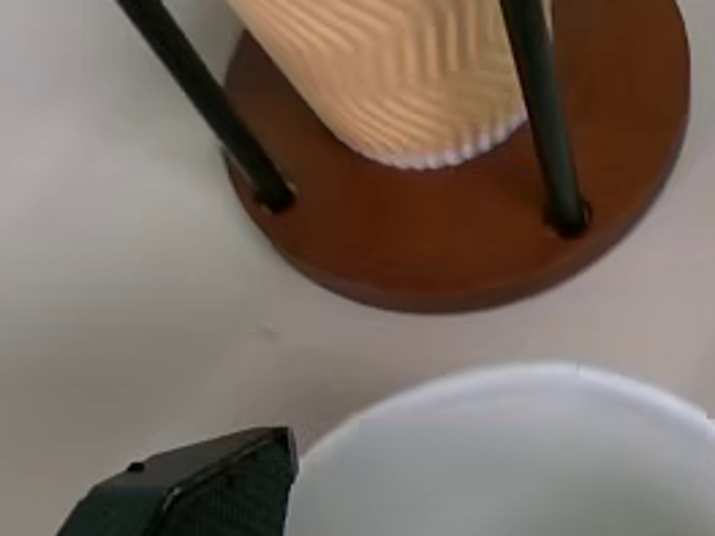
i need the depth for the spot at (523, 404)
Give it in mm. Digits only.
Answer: 127
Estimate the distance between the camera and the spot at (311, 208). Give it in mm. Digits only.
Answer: 241
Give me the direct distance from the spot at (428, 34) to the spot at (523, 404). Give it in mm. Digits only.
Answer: 82
